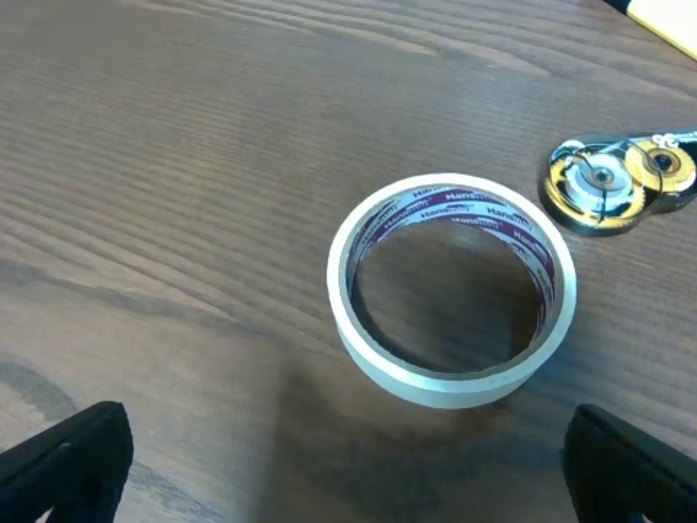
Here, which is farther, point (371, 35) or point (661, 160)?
point (371, 35)

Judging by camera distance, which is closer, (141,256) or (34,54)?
(141,256)

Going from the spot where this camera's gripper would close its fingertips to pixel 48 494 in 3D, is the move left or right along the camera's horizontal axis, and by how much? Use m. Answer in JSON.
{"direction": "left", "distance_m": 0.044}

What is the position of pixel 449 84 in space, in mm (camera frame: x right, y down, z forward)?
(54, -95, 254)

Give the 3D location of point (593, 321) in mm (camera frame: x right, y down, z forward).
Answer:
(96, 24, 185)

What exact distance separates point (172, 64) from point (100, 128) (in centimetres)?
5.9

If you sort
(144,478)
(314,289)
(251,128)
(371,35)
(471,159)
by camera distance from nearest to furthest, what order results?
(144,478), (314,289), (471,159), (251,128), (371,35)

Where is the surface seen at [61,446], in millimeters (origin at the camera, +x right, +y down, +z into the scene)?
(-45, 29, 73)

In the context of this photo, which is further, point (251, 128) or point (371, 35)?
point (371, 35)

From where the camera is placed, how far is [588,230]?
0.20 meters

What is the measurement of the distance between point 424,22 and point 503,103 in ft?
0.26

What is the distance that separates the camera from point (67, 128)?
26.2 cm

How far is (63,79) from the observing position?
0.28 meters

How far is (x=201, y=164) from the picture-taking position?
0.24 meters

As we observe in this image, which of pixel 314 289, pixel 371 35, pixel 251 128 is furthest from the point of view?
pixel 371 35

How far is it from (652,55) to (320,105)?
181mm

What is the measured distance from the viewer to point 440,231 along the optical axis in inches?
8.29

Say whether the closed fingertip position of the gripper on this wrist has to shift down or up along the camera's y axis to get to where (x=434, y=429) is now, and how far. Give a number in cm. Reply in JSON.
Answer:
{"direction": "down", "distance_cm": 2.7}

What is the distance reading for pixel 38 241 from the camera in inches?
8.89

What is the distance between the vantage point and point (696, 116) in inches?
9.06

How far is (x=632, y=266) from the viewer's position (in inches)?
7.68

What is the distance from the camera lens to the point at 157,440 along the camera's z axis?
0.579ft

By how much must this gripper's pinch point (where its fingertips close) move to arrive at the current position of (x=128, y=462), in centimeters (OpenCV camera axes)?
(-4.4, 0.8, 0.2)

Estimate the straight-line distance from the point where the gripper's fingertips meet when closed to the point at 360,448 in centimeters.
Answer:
8.2

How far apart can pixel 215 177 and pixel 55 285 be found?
8.9 centimetres

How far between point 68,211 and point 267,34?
0.16 meters
